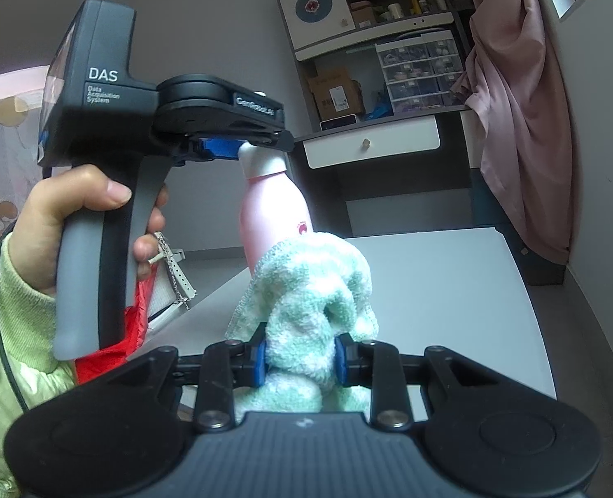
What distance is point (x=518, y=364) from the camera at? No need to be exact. 17 centimetres
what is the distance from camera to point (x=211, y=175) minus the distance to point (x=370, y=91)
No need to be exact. 70 centimetres
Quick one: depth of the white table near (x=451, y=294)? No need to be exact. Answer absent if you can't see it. 28 centimetres
